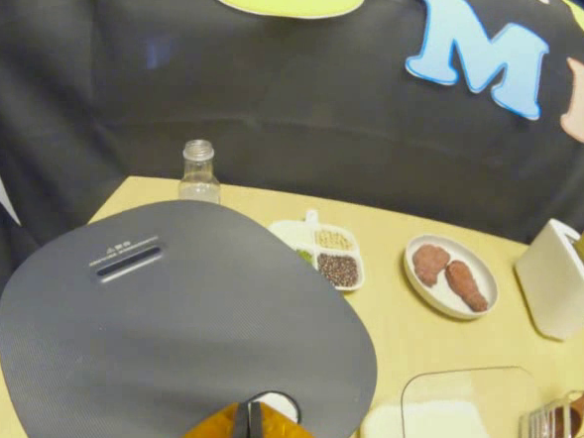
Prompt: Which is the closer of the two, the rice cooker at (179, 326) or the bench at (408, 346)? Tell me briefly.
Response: Closer: the rice cooker

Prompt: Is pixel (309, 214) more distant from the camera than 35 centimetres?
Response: Yes

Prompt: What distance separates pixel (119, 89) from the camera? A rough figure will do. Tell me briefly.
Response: It's 53 centimetres away.

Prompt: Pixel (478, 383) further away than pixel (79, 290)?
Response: Yes

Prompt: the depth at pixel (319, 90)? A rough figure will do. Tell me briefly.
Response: Maybe 58 centimetres.

